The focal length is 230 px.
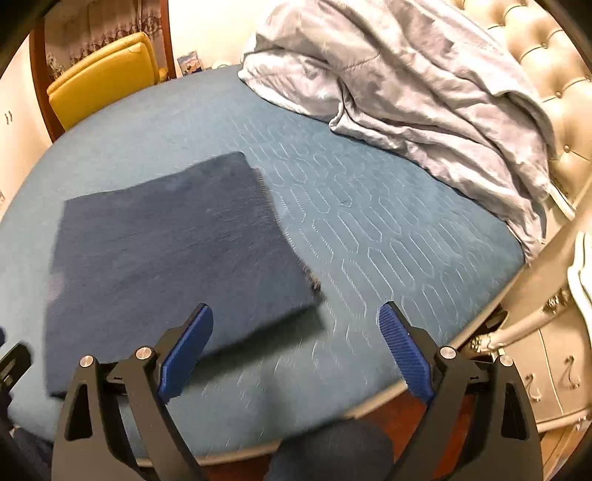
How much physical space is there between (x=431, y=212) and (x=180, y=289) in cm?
33.1

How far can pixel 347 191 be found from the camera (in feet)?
1.013

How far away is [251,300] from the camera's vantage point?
0.168 m

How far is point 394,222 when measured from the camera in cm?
27.5

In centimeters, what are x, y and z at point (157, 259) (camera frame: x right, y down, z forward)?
(-13.4, 1.3, 18.8)

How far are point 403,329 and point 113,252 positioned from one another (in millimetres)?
267

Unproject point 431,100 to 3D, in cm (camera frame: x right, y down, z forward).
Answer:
(24.4, -26.9, 30.0)

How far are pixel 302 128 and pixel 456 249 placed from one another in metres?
0.366

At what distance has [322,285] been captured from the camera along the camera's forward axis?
22.1cm

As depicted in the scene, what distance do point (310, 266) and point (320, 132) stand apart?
0.316 metres

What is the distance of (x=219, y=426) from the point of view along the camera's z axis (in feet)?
0.458

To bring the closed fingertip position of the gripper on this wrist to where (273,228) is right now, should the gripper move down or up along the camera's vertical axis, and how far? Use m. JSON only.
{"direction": "up", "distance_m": 0.054}

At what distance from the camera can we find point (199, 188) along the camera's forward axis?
233mm

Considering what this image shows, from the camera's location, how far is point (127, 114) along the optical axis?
615mm

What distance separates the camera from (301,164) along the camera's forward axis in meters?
0.344

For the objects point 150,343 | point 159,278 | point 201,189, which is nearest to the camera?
point 150,343

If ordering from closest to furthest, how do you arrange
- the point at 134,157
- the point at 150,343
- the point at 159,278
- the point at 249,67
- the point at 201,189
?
the point at 150,343, the point at 159,278, the point at 201,189, the point at 134,157, the point at 249,67

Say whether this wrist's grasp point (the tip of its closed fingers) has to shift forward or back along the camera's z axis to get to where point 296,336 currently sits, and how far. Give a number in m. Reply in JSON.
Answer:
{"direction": "forward", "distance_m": 0.060}

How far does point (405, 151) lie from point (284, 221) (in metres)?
0.284

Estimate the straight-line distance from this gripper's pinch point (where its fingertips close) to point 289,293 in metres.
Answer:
0.043

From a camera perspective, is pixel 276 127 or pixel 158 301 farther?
pixel 276 127

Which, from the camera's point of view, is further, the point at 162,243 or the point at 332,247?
the point at 332,247

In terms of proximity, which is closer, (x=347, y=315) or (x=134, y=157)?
(x=347, y=315)

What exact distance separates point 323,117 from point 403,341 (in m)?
0.483

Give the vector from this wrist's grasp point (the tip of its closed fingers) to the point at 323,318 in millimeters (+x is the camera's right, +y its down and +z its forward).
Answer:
(22, 29, 71)

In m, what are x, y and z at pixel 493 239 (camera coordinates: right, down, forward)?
(0.315, -0.012, 0.266)

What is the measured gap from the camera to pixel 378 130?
1.235ft
